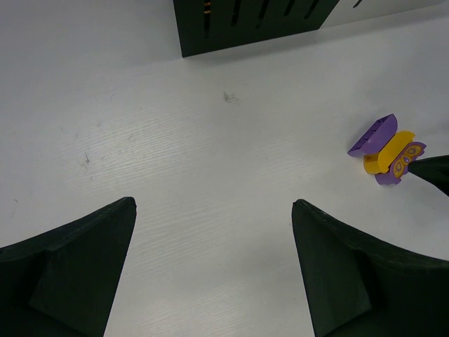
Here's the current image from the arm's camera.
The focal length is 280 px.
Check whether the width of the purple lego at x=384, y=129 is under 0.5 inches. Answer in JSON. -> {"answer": false}
